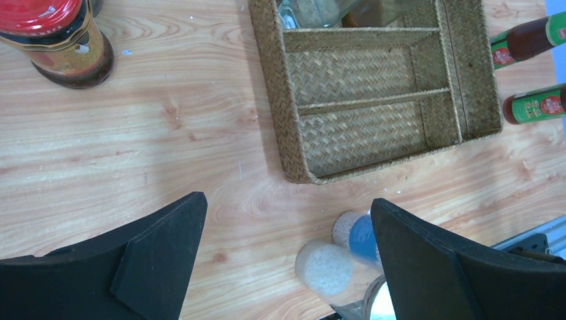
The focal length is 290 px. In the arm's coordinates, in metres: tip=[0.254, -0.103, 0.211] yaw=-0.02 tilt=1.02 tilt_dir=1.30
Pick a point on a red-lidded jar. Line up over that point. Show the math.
Red-lidded jar: pixel (57, 33)
Spot straight below the gripper: (223, 193)
Offset right in the image ≈ -0.130 m
Offset up in the image ≈ 0.099 m
Image right, in the arm's axes = (cos(yaw), sin(yaw)) = (cos(-0.02), sin(-0.02)) = (1.000, -0.020)
Image up, in the arm's axes = (-sin(yaw), cos(yaw)) = (0.020, 1.000)
Move = offset right × image right + offset up × image up = -0.130 × (1.000, -0.020) + 0.099 × (0.020, 1.000) = (-0.128, 0.102) m
New position = tip + move = (0.254, -0.103) + (-0.128, 0.102) = (0.126, -0.001) m
Length of the move = √((-0.128)² + 0.102²) = 0.164 m
Lined up to begin with (within 0.02 m)? 0.164 ≥ 0.02, so no
